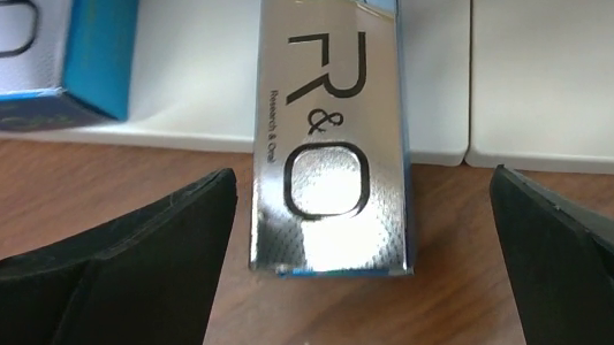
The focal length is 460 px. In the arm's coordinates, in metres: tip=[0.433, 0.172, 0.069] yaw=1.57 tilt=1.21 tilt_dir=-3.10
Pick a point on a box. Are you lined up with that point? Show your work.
Box: at (332, 214)
Going straight down, the gripper lands at: (362, 178)
Offset right in the picture ~ -0.007 m
Offset up in the picture ~ -0.013 m
Picture right, in the arm's axes = (cos(yaw), sin(yaw)) = (cos(1.57), sin(1.57)) = (0.001, 1.000)
Picture up, in the arm's axes = (-sin(yaw), cos(yaw)) = (-1.000, 0.001)
Move = offset right * picture right + offset up * picture up = -0.007 * (0.001, 1.000) + (-0.013) * (-1.000, 0.001) = (0.013, -0.007) m
Target = tip + move = (0.433, 0.172) + (0.013, -0.007) = (0.446, 0.165) m
Length of the move = sqrt(0.013**2 + (-0.007)**2) = 0.015 m
Lined up (within 0.02 m)? 0.015 < 0.02, so yes
